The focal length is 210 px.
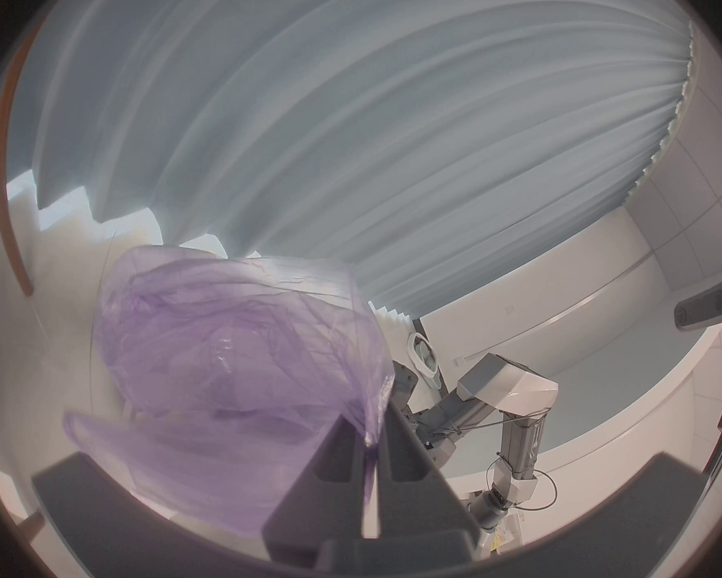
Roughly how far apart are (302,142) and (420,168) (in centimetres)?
32.2

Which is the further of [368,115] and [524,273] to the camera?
[524,273]

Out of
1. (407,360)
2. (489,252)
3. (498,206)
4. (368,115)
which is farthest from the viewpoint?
(407,360)

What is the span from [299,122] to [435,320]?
1.925 meters

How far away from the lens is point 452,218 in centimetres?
77.6

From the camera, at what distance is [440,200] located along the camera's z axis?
2.221 ft

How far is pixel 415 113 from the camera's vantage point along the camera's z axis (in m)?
0.359

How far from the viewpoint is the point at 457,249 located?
3.296ft

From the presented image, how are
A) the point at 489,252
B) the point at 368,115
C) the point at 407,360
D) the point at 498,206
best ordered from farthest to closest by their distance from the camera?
1. the point at 407,360
2. the point at 489,252
3. the point at 498,206
4. the point at 368,115

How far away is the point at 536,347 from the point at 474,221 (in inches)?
61.04

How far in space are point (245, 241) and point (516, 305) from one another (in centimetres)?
209.0

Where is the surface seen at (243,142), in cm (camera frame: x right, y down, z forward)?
(-19.8, -24.5, 28.2)

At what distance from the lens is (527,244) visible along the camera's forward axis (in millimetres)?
1202

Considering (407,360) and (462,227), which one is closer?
(462,227)

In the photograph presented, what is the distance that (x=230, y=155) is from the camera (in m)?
0.293

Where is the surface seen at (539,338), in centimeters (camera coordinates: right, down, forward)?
(162.6, 44.8, 153.1)

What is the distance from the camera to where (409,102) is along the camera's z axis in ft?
1.153

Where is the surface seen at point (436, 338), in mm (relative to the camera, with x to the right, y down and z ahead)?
(724, 477, 1938)

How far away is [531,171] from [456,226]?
0.382 m

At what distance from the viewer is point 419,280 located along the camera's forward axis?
1.180 meters

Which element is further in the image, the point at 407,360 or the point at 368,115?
the point at 407,360

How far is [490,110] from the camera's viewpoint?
1.324ft

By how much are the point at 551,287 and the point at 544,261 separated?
0.259 m
